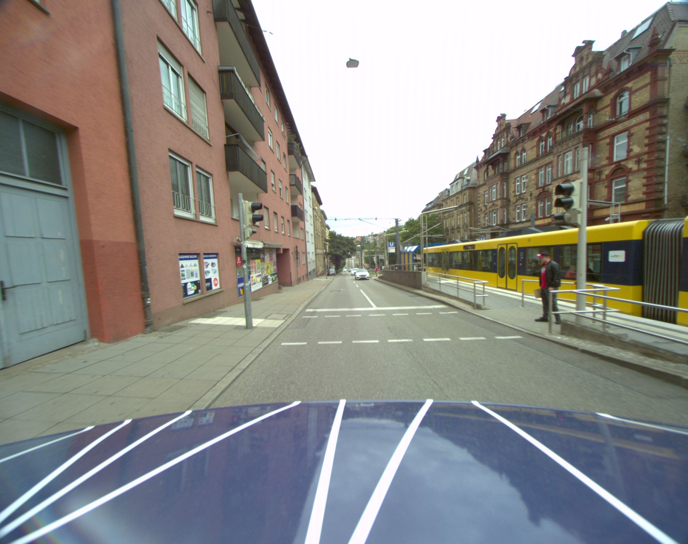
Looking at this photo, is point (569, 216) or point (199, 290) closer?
point (569, 216)

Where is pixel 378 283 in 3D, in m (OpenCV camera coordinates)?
(3.60, 1.14, 26.64)

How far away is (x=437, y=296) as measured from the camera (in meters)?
12.1

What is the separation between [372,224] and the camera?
70.5 feet

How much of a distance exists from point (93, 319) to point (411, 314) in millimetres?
8071

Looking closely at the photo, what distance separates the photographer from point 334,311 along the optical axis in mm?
10103

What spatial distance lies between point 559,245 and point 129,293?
12539 mm

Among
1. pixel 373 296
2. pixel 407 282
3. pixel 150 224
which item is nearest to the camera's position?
pixel 150 224

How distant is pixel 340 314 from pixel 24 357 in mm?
7308

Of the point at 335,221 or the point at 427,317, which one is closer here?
the point at 427,317

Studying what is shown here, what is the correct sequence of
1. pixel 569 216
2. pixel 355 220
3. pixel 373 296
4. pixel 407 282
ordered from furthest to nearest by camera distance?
pixel 355 220 > pixel 407 282 > pixel 373 296 > pixel 569 216

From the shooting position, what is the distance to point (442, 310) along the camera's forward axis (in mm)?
9560

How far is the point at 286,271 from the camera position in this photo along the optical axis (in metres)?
21.9

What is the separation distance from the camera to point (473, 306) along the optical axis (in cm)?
938

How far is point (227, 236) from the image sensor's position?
32.7 feet

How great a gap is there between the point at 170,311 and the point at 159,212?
2.49 meters

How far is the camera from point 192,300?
24.9ft

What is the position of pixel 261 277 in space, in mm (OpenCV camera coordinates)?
(-4430, 311, 13793)

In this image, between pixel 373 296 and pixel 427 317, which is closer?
pixel 427 317

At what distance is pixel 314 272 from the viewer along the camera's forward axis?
39.4 metres

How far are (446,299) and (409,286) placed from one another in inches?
248

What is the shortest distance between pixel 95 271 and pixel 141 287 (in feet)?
3.12

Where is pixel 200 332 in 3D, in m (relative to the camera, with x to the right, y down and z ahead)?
(-3.56, 1.51, 6.38)
